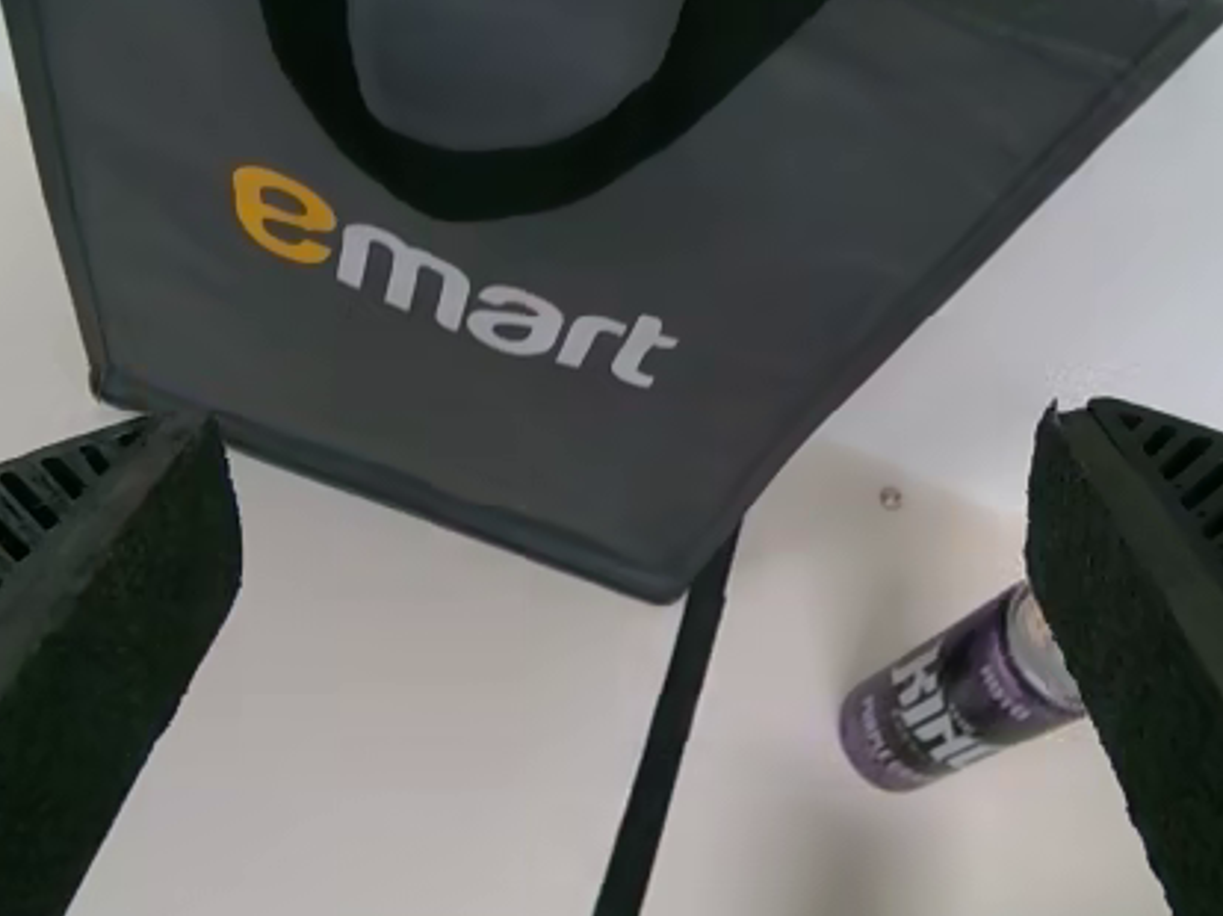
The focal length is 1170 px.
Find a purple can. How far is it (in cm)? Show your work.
Pixel: (988, 687)
Endpoints: (924, 644), (981, 758)
Apparent size = √((981 - 924)² + (758 - 644)²) = 127 px
Actual size ≈ 5.2 cm
Depth = focal length × actual size / apparent size = 1170 × 5.2 / 127 = 47.9 cm
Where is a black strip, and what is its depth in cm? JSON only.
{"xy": [633, 858], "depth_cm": 50.7}
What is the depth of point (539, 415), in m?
0.444
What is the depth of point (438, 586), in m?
0.538
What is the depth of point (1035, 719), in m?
0.458
